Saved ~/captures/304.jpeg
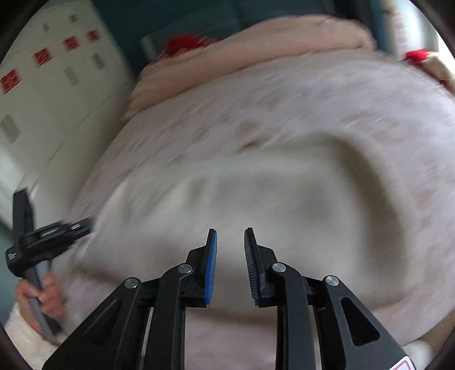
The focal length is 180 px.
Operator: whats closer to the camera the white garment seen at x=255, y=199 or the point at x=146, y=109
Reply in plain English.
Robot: Between the white garment seen at x=255, y=199 and the point at x=146, y=109, the lens is nearest to the white garment seen at x=255, y=199.
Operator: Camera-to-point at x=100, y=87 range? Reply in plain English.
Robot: The camera sees the point at x=100, y=87 at a depth of 118.3 centimeters.
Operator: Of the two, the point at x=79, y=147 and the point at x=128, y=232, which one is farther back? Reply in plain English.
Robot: Between the point at x=79, y=147 and the point at x=128, y=232, the one lying at greater depth is the point at x=79, y=147.
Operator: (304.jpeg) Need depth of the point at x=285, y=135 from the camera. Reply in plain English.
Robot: The depth of the point at x=285, y=135 is 27.1 centimeters.
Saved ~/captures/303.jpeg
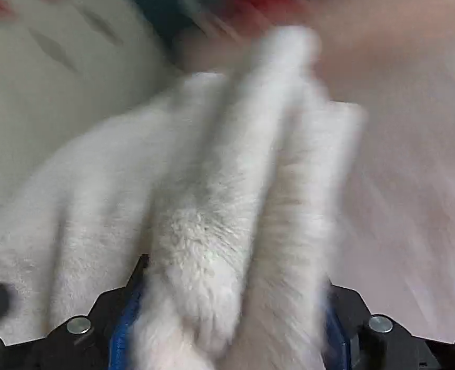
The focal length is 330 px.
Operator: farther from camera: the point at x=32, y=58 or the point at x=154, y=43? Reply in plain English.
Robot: Between the point at x=32, y=58 and the point at x=154, y=43, the one lying at greater depth is the point at x=154, y=43.
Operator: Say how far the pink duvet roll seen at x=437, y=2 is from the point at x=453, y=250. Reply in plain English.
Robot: The distance from the pink duvet roll seen at x=437, y=2 to the point at x=453, y=250 is 81.6 centimeters.
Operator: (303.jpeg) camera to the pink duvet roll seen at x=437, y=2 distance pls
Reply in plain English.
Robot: The camera depth at the pink duvet roll seen at x=437, y=2 is 71.9 centimeters.
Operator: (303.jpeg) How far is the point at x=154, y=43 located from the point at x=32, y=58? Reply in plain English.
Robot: As the crow flies, the point at x=154, y=43 to the point at x=32, y=58 is 95.6 centimeters.
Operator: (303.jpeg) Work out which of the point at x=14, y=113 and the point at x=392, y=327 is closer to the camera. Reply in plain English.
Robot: Measured from the camera, the closer of the point at x=14, y=113 and the point at x=392, y=327 is the point at x=392, y=327.
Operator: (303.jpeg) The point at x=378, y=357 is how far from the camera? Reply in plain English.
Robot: Seen from the camera, the point at x=378, y=357 lies at a depth of 6.9 centimeters.
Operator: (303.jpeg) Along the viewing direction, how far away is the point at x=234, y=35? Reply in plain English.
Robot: Along the camera's viewing axis, the point at x=234, y=35 is 126.7 centimeters out.
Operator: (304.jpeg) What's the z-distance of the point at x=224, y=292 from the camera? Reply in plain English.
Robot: Along the camera's viewing axis, the point at x=224, y=292 is 15.0 centimeters out.
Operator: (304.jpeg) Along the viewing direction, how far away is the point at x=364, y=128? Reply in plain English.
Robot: In camera coordinates, the point at x=364, y=128 has a depth of 21.8 centimeters.
